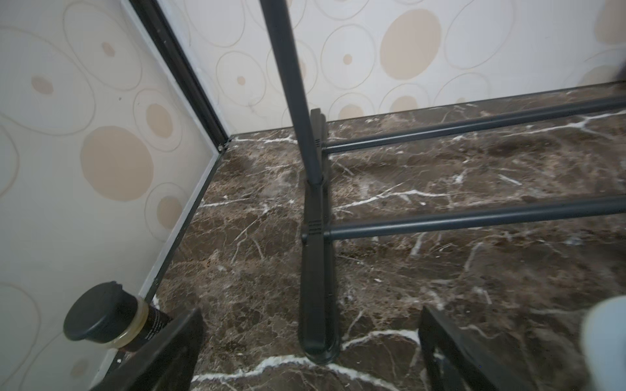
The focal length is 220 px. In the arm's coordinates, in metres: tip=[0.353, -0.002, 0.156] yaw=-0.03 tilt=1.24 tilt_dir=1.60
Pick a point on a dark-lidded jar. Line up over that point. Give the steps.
Dark-lidded jar: pixel (101, 318)
Spot straight below the gripper: (340, 372)
Offset right in the image ≈ -0.173 m
Offset up in the image ≈ 0.024 m
Image right, in the arm's axes = (cos(yaw), sin(yaw)) = (cos(-0.03), sin(-0.03)) = (1.000, -0.030)
Image up, in the arm's axes = (-sin(yaw), cos(yaw)) = (0.030, 1.000)
Move = offset right × image right + offset up × image up = -0.173 × (1.000, -0.030) + 0.024 × (0.030, 1.000) = (-0.172, 0.029) m
New position = tip + move = (0.353, -0.002) + (-0.172, 0.029) = (0.181, 0.027) m
Distance to move = √((-0.172)² + 0.029²) = 0.174 m
Lined up already (within 0.02 m)? 0.174 ≥ 0.02, so no
